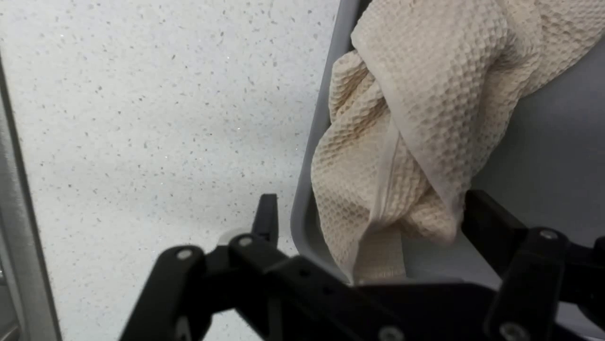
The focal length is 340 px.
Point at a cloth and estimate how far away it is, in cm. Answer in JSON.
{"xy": [435, 94], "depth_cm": 16.7}
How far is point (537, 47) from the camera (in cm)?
19.5
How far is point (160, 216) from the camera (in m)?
0.302
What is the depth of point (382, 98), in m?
0.189
